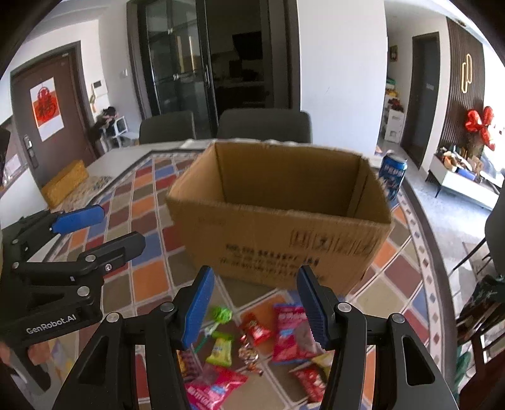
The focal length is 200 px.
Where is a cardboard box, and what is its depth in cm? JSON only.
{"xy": [256, 211], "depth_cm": 16.3}
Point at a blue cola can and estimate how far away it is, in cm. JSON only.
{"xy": [391, 172], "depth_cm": 33.9}
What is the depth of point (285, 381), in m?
0.167
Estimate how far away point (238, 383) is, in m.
0.160
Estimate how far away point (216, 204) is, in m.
0.171
